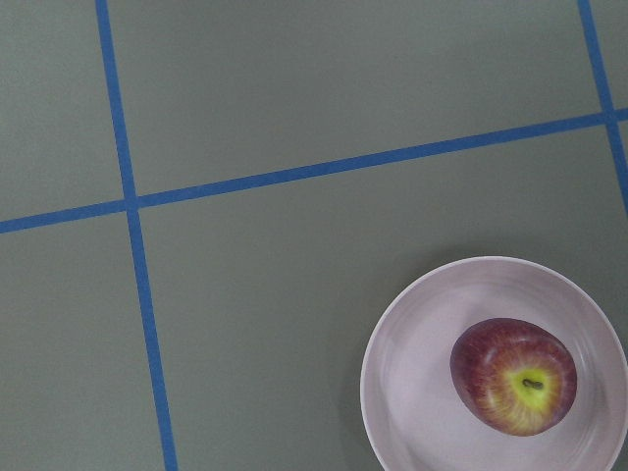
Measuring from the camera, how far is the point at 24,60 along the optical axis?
39.0 centimetres

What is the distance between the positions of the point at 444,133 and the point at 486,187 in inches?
2.20

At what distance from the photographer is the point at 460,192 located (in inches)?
14.76

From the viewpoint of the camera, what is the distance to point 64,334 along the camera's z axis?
0.374m

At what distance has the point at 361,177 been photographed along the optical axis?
0.377 m

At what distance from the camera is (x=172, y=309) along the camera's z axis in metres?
0.374

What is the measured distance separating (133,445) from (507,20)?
0.469 meters

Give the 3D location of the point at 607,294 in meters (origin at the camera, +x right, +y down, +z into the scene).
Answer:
(0.238, 0.046, 0.367)

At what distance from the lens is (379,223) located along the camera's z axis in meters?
0.375

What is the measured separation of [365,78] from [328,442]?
0.300m

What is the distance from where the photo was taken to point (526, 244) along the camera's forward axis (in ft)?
1.218

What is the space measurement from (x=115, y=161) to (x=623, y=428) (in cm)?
44.7

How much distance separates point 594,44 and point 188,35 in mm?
342

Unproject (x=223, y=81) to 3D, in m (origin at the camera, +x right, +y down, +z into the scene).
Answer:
(-0.077, -0.131, 0.385)

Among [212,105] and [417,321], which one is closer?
[417,321]

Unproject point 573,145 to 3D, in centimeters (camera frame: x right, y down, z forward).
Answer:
(21.4, -7.6, 37.5)

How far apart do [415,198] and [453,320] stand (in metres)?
0.103

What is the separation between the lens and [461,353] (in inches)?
12.46

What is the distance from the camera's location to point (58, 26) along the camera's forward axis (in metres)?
0.391
